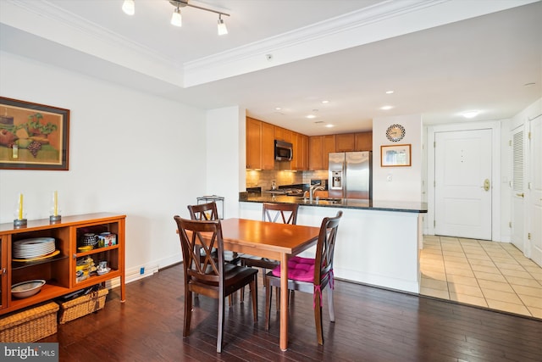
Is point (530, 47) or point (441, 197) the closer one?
point (530, 47)

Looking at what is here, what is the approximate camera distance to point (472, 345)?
2006 millimetres

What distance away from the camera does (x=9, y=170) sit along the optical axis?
2.31m

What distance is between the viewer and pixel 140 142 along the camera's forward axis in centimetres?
333

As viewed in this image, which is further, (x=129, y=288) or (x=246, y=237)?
(x=129, y=288)

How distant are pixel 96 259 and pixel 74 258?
47 centimetres

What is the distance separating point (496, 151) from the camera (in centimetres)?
509

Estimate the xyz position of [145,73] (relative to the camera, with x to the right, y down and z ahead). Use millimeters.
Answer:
(-1286, -1100, 2781)

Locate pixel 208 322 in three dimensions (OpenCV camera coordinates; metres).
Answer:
(-0.53, 1.21, 2.33)

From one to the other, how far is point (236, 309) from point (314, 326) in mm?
744

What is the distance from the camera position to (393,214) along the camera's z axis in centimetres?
303

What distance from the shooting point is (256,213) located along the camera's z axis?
13.0 feet

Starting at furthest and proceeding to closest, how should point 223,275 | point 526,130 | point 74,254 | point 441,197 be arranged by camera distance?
point 441,197
point 526,130
point 74,254
point 223,275

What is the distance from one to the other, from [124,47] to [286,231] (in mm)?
2303

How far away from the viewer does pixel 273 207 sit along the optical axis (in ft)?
10.1

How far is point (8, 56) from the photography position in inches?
90.5

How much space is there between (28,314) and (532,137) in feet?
20.2

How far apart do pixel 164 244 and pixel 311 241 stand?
2378 millimetres

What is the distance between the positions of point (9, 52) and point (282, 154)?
3.98 metres

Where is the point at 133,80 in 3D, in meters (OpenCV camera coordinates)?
(-1.51, -1.09, 2.98)

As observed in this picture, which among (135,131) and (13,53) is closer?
(13,53)

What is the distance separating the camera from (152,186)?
11.5ft

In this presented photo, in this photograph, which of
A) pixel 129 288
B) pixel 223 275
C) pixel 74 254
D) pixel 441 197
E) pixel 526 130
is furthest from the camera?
pixel 441 197
